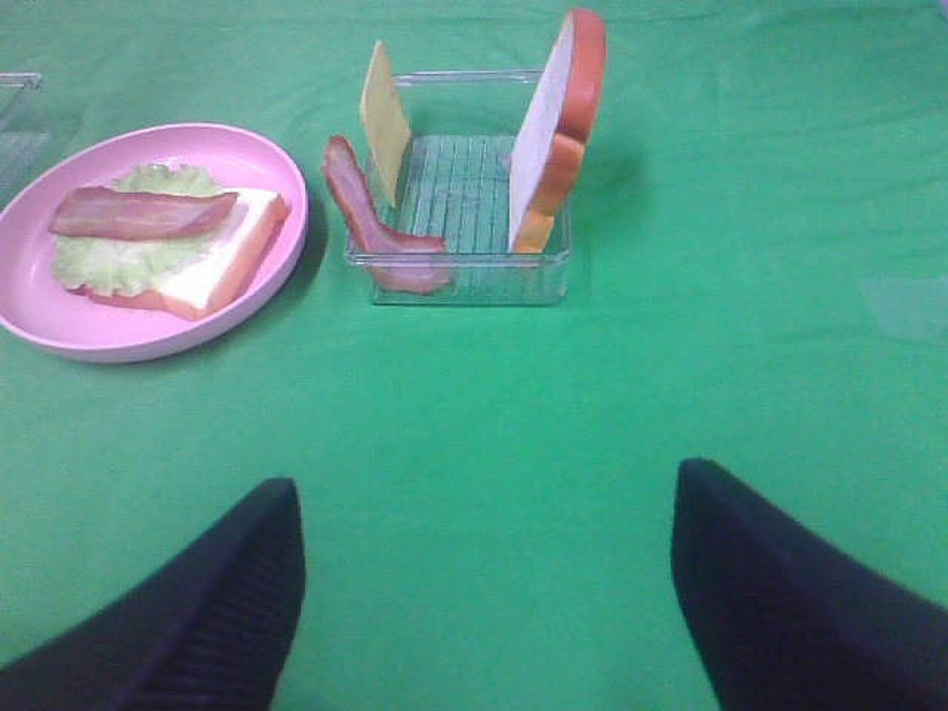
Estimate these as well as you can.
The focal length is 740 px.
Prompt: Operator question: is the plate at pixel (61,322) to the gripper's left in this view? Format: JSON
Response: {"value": true}

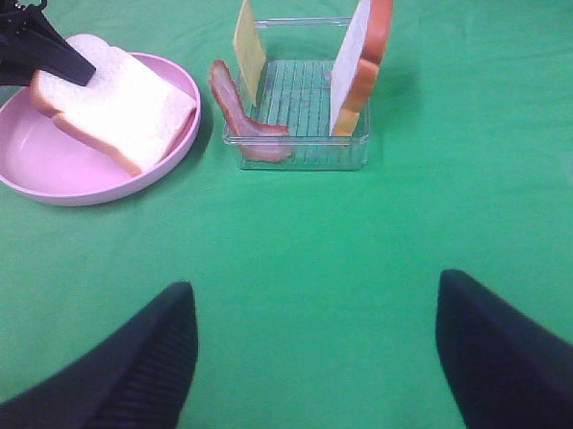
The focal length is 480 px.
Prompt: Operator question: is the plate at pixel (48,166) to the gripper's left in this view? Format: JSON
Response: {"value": true}

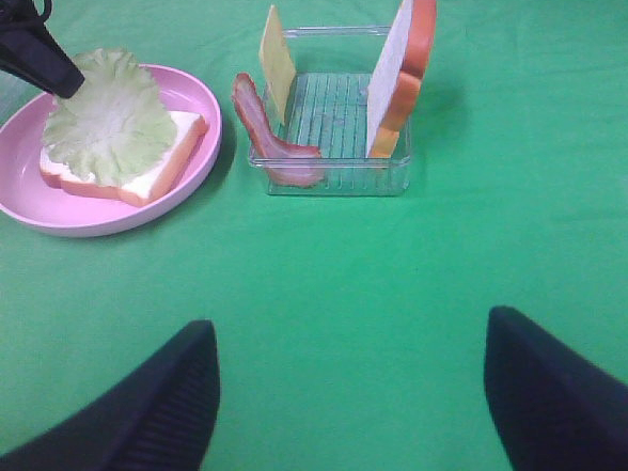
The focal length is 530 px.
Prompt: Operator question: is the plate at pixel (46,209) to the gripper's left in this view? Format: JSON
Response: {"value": true}

